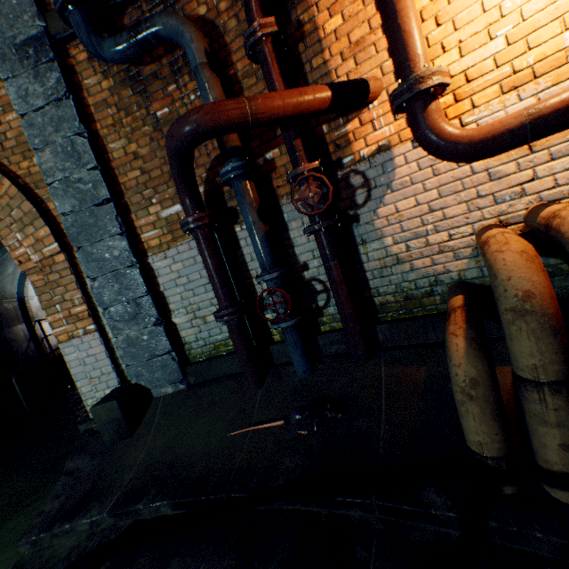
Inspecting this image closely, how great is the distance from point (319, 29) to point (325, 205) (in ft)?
5.28

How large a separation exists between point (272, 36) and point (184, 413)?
379 centimetres

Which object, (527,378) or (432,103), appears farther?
(432,103)

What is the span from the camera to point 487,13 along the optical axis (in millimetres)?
1945

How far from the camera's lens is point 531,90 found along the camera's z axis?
1930 mm

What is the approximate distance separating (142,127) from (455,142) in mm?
3197

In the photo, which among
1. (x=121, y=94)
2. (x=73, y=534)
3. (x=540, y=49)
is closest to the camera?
(x=540, y=49)

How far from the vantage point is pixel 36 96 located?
3145 mm

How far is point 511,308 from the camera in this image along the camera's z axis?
51.7 inches

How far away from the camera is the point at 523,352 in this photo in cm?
131

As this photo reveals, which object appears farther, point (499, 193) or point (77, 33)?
point (77, 33)

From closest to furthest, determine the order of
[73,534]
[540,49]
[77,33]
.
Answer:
1. [540,49]
2. [73,534]
3. [77,33]

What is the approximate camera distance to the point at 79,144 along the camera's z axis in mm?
3191

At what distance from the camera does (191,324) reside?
142 inches

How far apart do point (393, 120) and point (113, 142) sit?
3090 millimetres

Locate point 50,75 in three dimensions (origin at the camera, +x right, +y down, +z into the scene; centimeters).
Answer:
(-256, -228, 310)

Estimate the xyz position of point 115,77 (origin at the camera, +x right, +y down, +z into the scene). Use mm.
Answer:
(-1913, -2334, 3213)

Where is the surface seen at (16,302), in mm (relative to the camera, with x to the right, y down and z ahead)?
(-9172, 624, 9734)

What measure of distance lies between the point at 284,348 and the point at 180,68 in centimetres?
325

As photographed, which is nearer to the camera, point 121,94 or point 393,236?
point 393,236

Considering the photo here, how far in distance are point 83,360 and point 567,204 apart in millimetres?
4819

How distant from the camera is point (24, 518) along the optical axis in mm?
2932

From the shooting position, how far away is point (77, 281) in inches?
138
